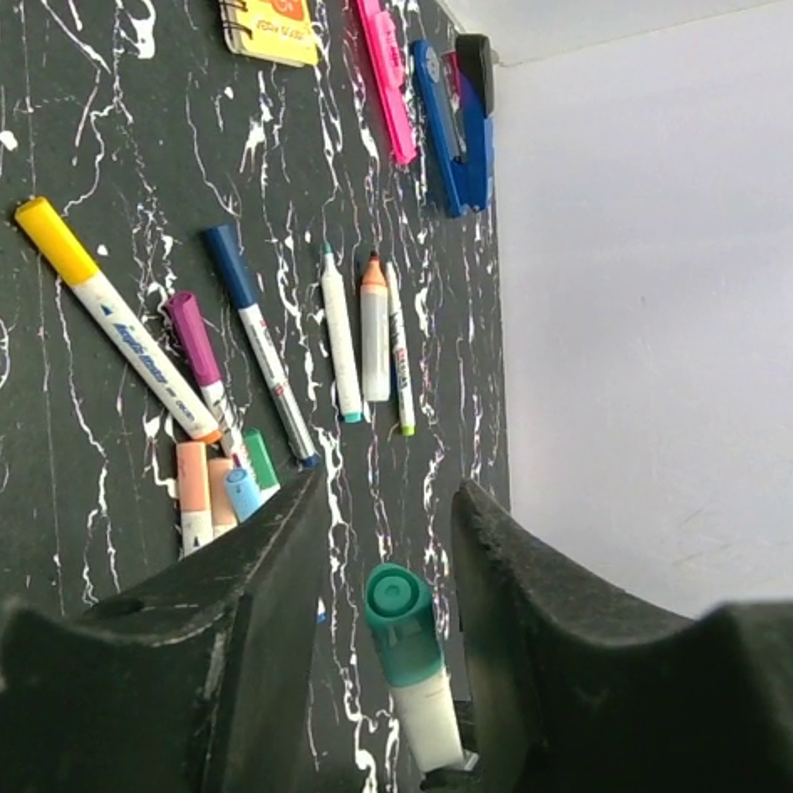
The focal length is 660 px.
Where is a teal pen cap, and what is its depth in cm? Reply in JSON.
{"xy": [399, 616], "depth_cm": 12.1}
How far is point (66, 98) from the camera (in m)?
0.243
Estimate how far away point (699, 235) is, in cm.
71.3
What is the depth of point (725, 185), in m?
0.702
